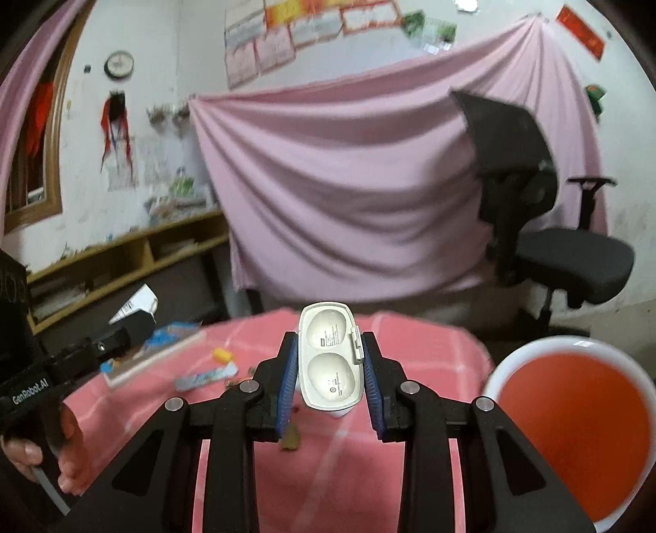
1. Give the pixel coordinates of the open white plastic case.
(x=330, y=356)
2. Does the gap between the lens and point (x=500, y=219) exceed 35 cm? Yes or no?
Yes
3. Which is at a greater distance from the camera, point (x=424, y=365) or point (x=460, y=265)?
point (x=460, y=265)
